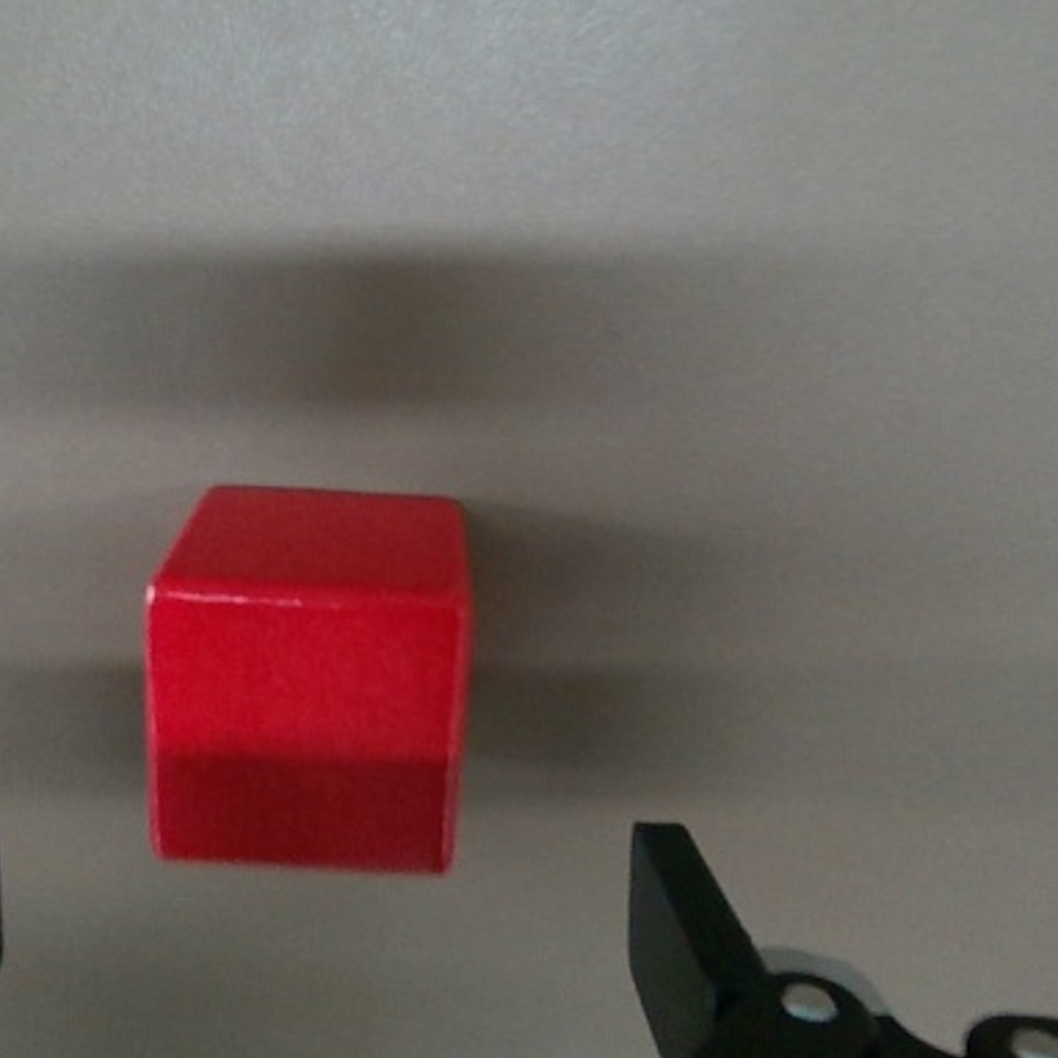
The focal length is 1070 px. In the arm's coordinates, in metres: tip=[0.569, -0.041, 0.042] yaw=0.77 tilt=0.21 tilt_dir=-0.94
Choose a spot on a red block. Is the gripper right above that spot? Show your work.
Red block: pixel (308, 672)
Where the gripper would land: (321, 812)
Offset right in the image ≈ 0.000 m
Offset up in the image ≈ 0.025 m
Image right, in the arm's axes = (cos(yaw), sin(yaw)) = (cos(0.77), sin(0.77)) = (0.718, 0.696)
Image up, in the arm's axes = (-sin(yaw), cos(yaw)) = (-0.696, 0.718)
Move = offset right × image right + offset up × image up = 0.000 × (0.718, 0.696) + 0.025 × (-0.696, 0.718) = (-0.017, 0.018) m
Target = tip + move = (0.569, -0.041) + (-0.017, 0.018) = (0.552, -0.023) m
Length of the move = √((-0.017)² + 0.018²) = 0.025 m
Lined up (within 0.02 m)? 0.025 ≥ 0.02, so no
